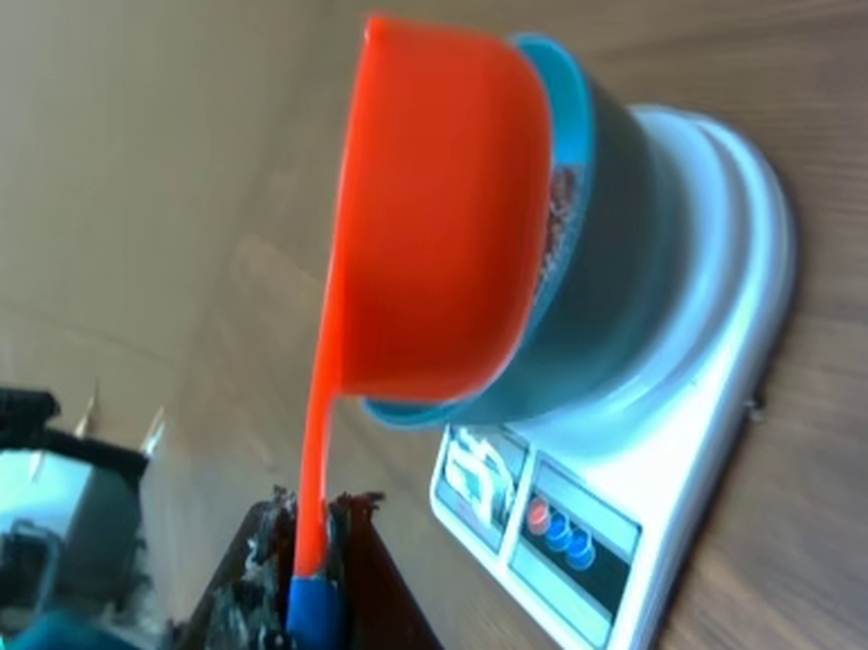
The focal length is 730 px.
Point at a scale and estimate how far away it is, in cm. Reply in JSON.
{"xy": [588, 450], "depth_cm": 29.8}
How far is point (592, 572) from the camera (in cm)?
28.1
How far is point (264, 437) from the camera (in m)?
0.692
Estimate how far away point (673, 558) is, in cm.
26.1
